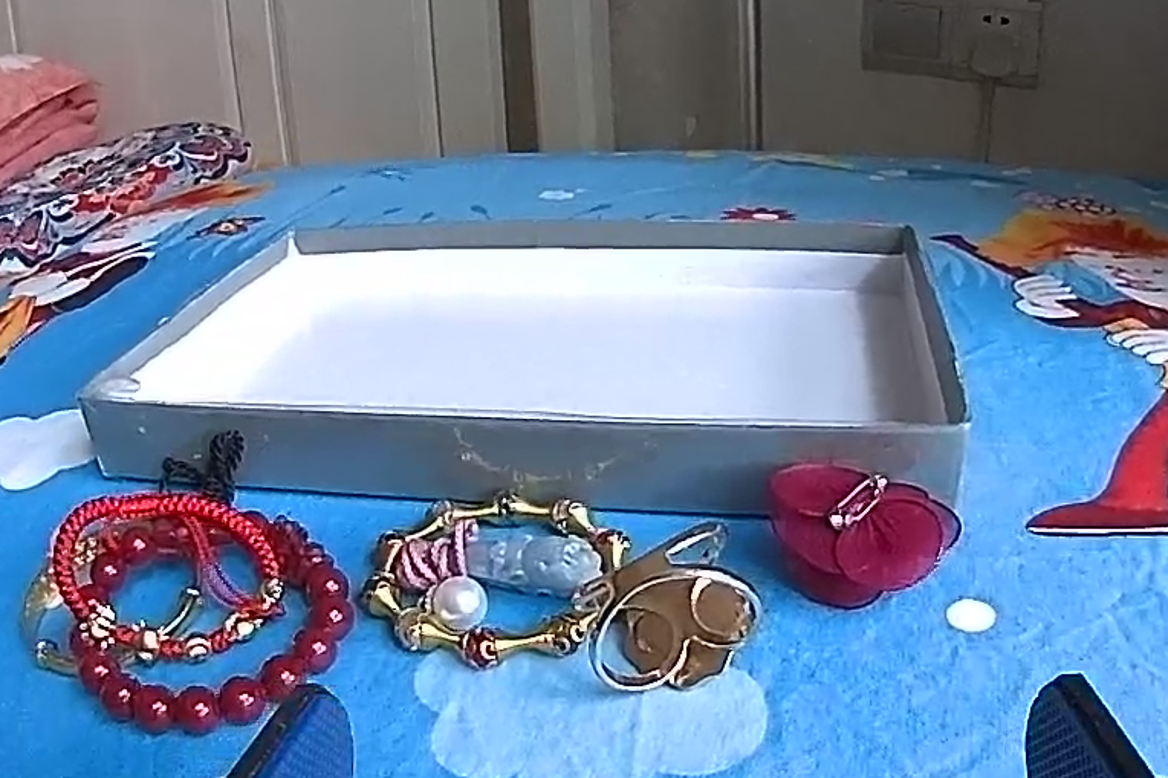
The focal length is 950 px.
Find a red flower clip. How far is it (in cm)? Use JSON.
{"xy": [859, 537], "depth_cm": 23.0}
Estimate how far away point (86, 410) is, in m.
0.28
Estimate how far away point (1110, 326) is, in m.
0.38
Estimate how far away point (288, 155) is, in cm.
109.2
